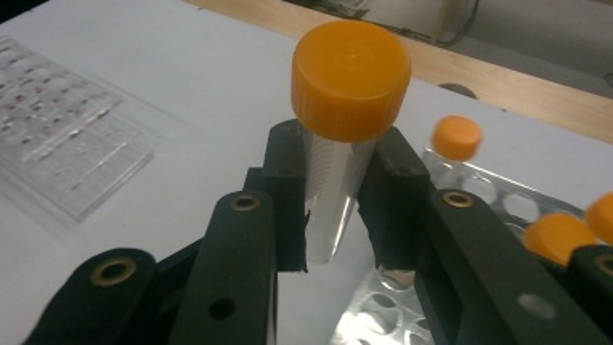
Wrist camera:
Judging by the image, how wide do you think the cap located at 456,138 is?
=> ~20 millimetres.
Please identify which of the cap located at 456,138 and the centrifuge tube located at 350,60 is nearest the camera.
=> The centrifuge tube.
